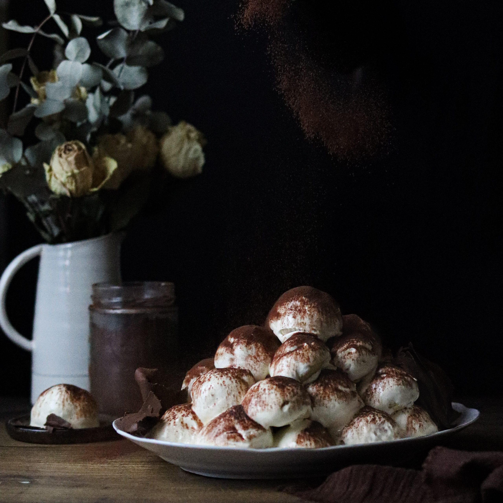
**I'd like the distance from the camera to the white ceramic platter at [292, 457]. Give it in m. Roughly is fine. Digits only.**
0.81

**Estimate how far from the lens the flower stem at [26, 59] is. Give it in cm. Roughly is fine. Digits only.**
113

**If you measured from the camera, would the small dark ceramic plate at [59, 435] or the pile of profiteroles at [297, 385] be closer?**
pile of profiteroles

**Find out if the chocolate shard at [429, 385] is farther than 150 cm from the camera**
No.

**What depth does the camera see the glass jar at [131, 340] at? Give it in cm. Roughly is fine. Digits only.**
105

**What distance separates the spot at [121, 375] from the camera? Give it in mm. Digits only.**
1052

